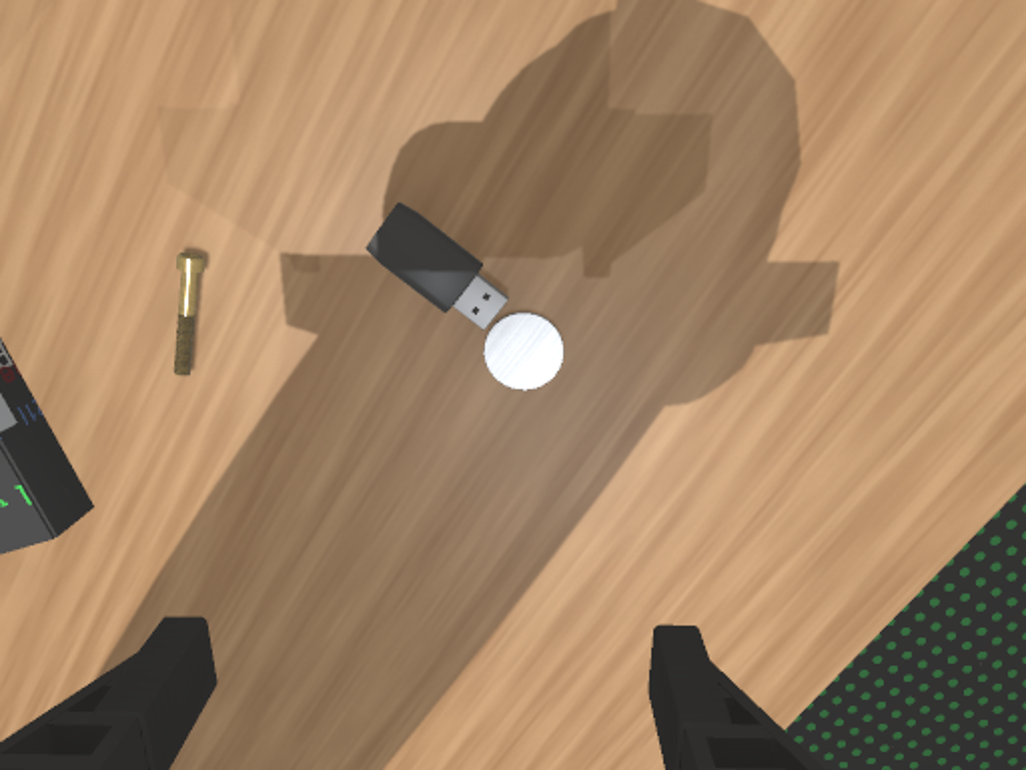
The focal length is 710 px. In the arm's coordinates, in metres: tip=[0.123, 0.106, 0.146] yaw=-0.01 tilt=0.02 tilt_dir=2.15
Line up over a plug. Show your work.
Plug: pixel (435, 265)
Spot straight below the gripper: (481, 406)
Offset right in the image ≈ -0.011 m
Offset up in the image ≈ 0.047 m
Image right, in the arm's axes = (cos(yaw), sin(yaw)) = (cos(-0.01), sin(-0.01)) = (1.000, -0.010)
Image up, in the arm's axes = (-sin(yaw), cos(yaw)) = (0.010, 1.000)
Move = offset right · image right + offset up · image up = -0.011 · (1.000, -0.010) + 0.047 · (0.010, 1.000) = (-0.011, 0.047) m
New position = tip + move = (0.123, 0.106) + (-0.011, 0.047) = (0.112, 0.153) m
Distance to move = √((-0.011)² + 0.047²) = 0.048 m
Lined up already (within 0.02 m)? 0.048 ≥ 0.02, so no
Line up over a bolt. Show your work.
Bolt: pixel (187, 309)
Spot straight below the gripper: (481, 406)
Offset right in the image ≈ -0.087 m
Offset up in the image ≈ 0.032 m
Image right, in the arm's axes = (cos(yaw), sin(yaw)) = (cos(-0.01), sin(-0.01)) = (1.000, -0.010)
Image up, in the arm's axes = (-sin(yaw), cos(yaw)) = (0.010, 1.000)
Move = offset right · image right + offset up · image up = -0.087 · (1.000, -0.010) + 0.032 · (0.010, 1.000) = (-0.087, 0.033) m
New position = tip + move = (0.123, 0.106) + (-0.087, 0.033) = (0.036, 0.139) m
Distance to move = √((-0.087)² + 0.033²) = 0.093 m
Lined up already (within 0.02 m)? 0.093 ≥ 0.02, so no
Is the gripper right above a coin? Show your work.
Coin: pixel (524, 349)
Spot straight below the gripper: (481, 406)
Offset right in the image ≈ 0.014 m
Offset up in the image ≈ 0.020 m
Image right, in the arm's axes = (cos(yaw), sin(yaw)) = (cos(-0.01), sin(-0.01)) = (1.000, -0.010)
Image up, in the arm's axes = (-sin(yaw), cos(yaw)) = (0.010, 1.000)
Move = offset right · image right + offset up · image up = 0.014 · (1.000, -0.010) + 0.020 · (0.010, 1.000) = (0.014, 0.020) m
New position = tip + move = (0.123, 0.106) + (0.014, 0.020) = (0.137, 0.126) m
Distance to move = √(0.014² + 0.020²) = 0.024 m
Lined up (within 0.02 m)? 0.024 ≥ 0.02, so no
